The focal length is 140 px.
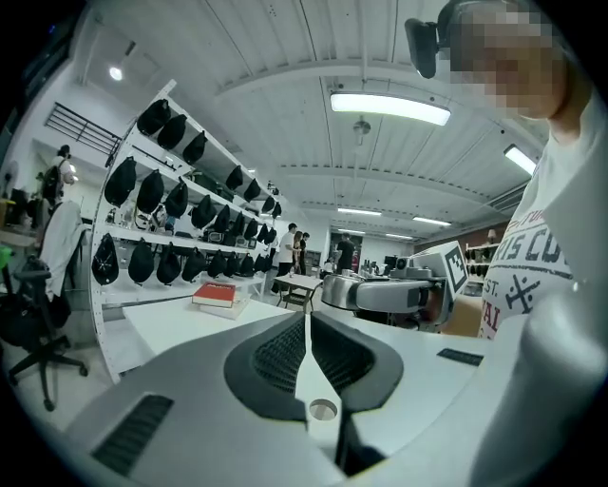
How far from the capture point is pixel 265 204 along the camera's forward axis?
6.019 feet

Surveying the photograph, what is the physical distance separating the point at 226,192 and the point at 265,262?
100.5cm

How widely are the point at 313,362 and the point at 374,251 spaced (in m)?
4.946

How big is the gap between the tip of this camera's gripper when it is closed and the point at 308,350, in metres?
0.426

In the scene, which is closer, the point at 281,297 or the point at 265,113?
the point at 265,113

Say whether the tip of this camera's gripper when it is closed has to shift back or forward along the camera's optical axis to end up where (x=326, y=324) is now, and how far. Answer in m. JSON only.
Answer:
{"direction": "back", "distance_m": 0.026}

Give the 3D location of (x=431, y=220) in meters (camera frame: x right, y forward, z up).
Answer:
(3.439, 3.132, 0.597)

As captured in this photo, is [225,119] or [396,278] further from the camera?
[225,119]

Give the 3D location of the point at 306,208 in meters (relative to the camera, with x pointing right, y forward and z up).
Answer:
(0.042, 4.507, 1.067)

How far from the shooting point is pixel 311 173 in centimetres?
269.1

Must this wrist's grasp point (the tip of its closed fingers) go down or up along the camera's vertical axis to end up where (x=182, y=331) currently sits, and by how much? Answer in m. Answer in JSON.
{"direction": "down", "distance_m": 0.233}

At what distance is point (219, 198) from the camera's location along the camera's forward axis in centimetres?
109.3

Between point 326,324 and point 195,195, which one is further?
point 195,195

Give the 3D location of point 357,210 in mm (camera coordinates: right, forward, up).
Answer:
(1373, 3575, 823)

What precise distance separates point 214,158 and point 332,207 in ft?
12.142

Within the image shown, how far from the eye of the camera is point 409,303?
0.384 ft

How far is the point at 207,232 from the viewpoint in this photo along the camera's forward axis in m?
1.421

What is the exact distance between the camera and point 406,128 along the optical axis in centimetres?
133.0

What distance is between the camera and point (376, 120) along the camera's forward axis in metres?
1.359

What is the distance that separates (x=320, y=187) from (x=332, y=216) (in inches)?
52.16

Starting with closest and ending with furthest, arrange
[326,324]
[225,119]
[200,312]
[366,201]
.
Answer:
[326,324] → [200,312] → [225,119] → [366,201]

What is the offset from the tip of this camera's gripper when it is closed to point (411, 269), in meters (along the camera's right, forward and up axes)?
(0.140, 0.061, 0.015)

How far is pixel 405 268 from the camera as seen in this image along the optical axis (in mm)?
184

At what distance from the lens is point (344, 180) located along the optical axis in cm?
298.7

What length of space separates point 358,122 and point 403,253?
184.96 inches

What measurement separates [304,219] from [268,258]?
9.946 feet

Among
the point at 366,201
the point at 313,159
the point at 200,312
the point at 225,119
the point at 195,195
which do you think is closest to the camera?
the point at 200,312
